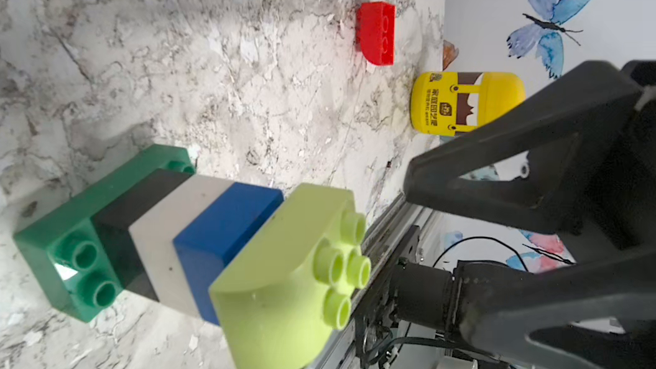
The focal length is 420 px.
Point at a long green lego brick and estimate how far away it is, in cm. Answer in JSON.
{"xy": [286, 286], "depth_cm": 9.8}
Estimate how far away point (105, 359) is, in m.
0.171
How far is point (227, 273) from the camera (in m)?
0.103
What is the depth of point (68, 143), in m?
0.149
